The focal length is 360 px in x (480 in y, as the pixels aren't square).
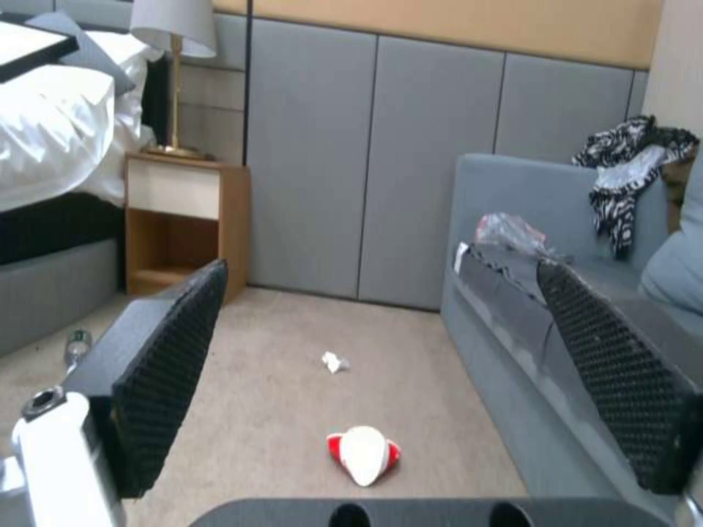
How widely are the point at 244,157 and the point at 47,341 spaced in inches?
34.93

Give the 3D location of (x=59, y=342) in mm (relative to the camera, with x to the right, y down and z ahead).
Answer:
(-858, 174, 1038)

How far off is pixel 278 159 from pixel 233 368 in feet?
2.701

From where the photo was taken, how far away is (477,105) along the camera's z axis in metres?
1.554

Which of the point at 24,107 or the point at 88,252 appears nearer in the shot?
the point at 24,107

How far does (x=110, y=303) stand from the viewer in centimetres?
130.7

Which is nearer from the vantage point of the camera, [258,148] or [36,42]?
[36,42]

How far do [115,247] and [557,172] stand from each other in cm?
174.1

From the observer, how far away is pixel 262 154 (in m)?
1.615

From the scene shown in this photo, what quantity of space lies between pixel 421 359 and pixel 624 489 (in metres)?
0.769

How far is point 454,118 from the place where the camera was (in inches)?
61.70

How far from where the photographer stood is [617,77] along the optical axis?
151.2cm

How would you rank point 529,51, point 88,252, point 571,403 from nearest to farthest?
point 571,403 → point 88,252 → point 529,51

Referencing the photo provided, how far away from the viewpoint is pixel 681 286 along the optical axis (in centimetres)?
83.7

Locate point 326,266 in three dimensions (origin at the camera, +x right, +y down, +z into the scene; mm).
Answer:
(-116, 8, 1694)

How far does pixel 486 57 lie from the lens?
152.2cm

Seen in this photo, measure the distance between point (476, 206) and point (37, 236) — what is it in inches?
58.37

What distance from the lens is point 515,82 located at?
5.032 ft

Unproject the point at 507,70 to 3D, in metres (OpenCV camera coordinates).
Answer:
(0.678, -0.628, 1.527)

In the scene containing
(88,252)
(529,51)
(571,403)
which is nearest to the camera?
(571,403)

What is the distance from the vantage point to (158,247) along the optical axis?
5.180ft

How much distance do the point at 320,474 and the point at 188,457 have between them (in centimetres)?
26.1
